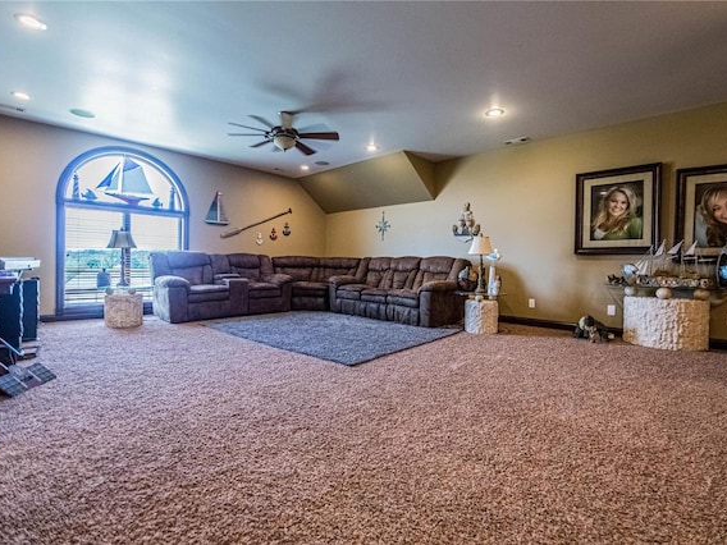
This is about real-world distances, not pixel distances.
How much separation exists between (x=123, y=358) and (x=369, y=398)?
7.45ft

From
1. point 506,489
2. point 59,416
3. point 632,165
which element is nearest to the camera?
point 506,489

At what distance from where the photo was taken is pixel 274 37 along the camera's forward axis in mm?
2814

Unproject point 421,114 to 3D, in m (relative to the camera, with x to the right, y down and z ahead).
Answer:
(0.68, -1.83, 4.22)

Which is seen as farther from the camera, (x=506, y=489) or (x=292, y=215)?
(x=292, y=215)

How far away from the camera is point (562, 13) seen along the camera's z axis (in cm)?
241

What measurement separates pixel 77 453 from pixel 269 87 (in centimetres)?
330

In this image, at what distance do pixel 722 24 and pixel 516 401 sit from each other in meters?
3.00

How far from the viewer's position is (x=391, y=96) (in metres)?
3.77

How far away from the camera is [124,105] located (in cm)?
419

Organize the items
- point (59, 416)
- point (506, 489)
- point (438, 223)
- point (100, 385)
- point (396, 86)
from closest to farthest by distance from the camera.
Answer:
point (506, 489)
point (59, 416)
point (100, 385)
point (396, 86)
point (438, 223)

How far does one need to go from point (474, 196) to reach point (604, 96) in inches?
89.9

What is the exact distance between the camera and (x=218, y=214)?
257 inches

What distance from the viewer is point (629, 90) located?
11.4 feet

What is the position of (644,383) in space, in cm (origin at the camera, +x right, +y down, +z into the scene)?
(205, 81, 261)

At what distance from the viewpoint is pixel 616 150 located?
14.4 feet

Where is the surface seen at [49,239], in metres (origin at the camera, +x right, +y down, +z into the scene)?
(-4.18, -0.44, 5.01)

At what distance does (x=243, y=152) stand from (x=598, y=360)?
5565mm

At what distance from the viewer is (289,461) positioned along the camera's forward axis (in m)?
1.59

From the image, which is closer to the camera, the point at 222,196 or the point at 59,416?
the point at 59,416

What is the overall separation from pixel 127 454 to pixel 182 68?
316 cm

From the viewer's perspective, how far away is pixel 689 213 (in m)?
3.90

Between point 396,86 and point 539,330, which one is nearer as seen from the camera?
point 396,86
